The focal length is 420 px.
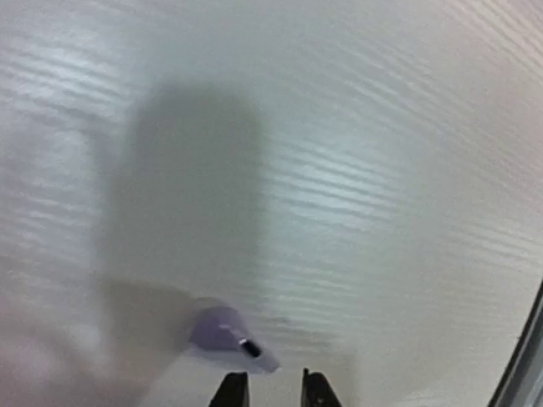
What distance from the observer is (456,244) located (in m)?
0.154

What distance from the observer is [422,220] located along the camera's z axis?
0.481ft

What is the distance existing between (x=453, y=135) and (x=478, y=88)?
0.023m

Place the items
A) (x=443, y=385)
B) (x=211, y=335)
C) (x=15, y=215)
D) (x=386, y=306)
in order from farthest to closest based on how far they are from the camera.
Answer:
(x=443, y=385), (x=386, y=306), (x=211, y=335), (x=15, y=215)

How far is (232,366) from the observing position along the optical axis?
0.132 meters

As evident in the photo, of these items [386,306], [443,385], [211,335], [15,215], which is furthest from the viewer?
[443,385]

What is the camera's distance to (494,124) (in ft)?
0.498

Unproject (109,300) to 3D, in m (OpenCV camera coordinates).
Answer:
(-0.047, 0.028, 0.115)

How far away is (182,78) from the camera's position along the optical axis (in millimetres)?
111

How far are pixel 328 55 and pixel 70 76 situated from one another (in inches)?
2.98

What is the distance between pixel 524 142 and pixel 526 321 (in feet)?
0.298

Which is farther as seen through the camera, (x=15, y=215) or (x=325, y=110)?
(x=325, y=110)

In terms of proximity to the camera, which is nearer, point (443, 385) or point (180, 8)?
point (180, 8)

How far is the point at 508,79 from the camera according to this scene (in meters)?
0.151

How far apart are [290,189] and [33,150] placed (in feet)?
0.245

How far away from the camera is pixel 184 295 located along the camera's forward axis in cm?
12.2

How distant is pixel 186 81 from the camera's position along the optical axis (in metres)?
0.111

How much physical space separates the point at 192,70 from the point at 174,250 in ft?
0.167

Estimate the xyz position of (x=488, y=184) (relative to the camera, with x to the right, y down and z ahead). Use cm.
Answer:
(8.7, -0.7, 15.6)

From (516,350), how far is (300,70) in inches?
7.04

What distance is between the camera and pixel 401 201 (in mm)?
142

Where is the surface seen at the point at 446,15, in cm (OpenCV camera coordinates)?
(6.4, -6.8, 13.6)

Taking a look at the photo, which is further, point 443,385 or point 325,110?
point 443,385
